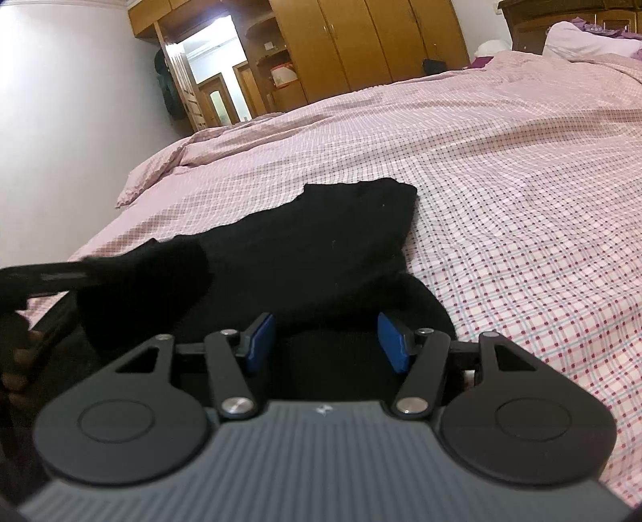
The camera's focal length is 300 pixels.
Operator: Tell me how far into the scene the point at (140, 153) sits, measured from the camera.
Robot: Somewhere near 2.23 m.
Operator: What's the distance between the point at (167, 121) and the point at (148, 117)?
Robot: They're about 0.35 m apart.
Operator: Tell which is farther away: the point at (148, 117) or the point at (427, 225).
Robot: The point at (148, 117) is more distant.
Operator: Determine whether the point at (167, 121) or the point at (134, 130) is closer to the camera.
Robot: The point at (134, 130), by the look of it.
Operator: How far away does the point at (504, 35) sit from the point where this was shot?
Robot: The depth is 1.52 m.
